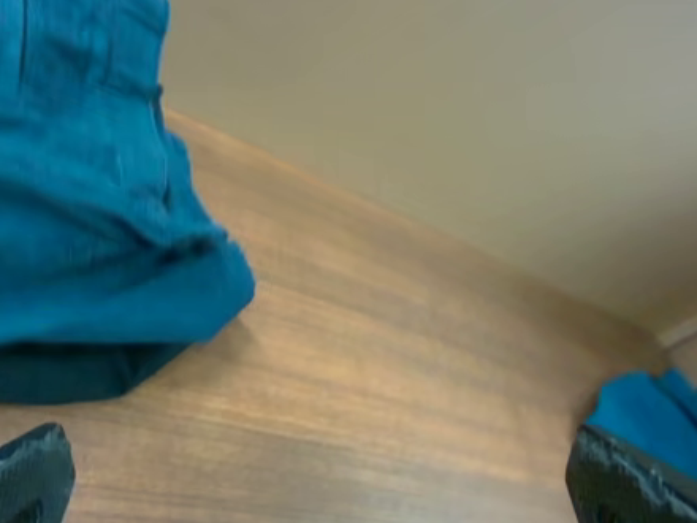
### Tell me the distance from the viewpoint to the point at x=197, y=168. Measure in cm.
52.7

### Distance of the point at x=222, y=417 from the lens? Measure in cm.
34.5

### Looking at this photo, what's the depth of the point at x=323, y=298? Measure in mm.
500

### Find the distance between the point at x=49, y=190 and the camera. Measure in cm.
22.9

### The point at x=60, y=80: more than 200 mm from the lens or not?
yes

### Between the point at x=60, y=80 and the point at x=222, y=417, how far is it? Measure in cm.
23.0

